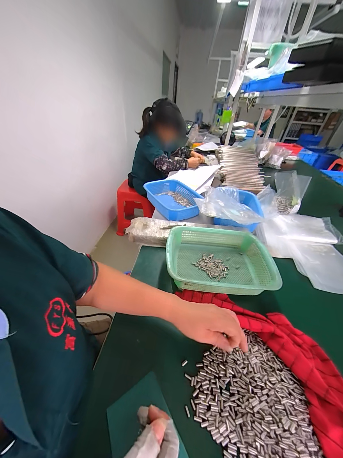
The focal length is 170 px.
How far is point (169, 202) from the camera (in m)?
0.766
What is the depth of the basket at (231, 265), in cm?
49.6
